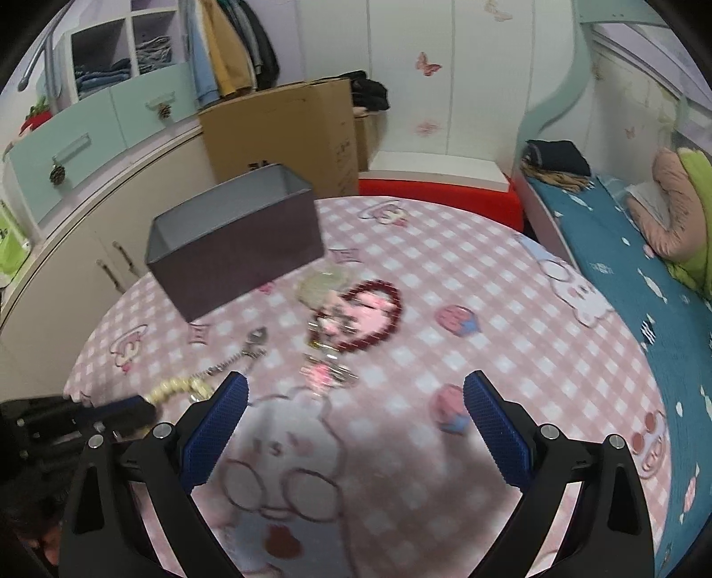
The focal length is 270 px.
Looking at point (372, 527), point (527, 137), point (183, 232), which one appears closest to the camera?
point (372, 527)

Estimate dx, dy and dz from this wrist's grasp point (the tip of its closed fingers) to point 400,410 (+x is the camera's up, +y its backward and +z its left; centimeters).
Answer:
(-2.9, -2.0, -2.4)

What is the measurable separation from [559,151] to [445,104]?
604 mm

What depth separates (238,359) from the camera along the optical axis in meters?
0.18

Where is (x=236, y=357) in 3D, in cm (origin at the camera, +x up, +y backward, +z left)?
(-4.3, -18.2, 8.7)

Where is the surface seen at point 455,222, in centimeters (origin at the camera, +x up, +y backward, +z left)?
(7.9, -27.0, -10.3)

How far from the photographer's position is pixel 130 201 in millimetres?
534

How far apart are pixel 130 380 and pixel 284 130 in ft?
2.46

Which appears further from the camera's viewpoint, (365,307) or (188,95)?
(188,95)

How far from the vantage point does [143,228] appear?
0.60 metres

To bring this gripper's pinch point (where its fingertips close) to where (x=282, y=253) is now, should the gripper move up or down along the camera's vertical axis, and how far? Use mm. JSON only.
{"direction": "up", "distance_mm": 74}

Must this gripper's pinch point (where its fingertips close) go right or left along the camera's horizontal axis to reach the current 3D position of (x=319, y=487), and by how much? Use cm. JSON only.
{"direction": "left", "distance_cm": 2.2}

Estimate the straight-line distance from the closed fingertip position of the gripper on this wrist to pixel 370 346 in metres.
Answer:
0.05

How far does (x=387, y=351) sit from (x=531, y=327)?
11.2 centimetres

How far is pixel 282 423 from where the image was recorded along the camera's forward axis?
14.8cm

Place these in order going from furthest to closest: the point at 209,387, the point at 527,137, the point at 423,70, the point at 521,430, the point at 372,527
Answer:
the point at 527,137
the point at 423,70
the point at 209,387
the point at 372,527
the point at 521,430

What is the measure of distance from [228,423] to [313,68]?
1548mm

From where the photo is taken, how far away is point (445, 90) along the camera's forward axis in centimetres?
101.5

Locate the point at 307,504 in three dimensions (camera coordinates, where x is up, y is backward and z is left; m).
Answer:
(-0.110, -0.115, 0.027)

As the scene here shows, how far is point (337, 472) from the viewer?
12.7 centimetres

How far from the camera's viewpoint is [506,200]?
1.03 meters

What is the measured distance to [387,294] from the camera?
8.19 inches

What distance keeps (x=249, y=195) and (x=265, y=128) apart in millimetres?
590

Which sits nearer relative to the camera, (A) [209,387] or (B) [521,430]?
(B) [521,430]

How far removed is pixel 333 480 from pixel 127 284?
0.79m

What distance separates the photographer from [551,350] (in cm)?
16.2

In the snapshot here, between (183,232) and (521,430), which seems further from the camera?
(183,232)
